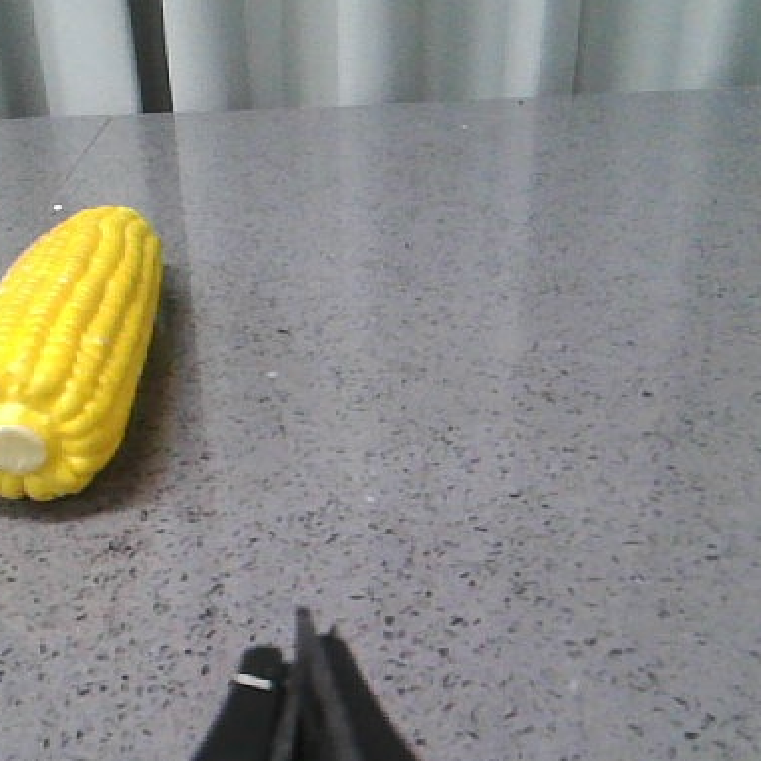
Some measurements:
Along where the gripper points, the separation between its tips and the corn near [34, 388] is 13.2 cm.
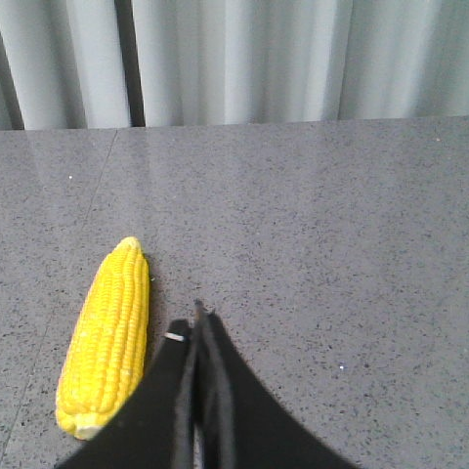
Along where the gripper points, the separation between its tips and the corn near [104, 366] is 14.3 cm.
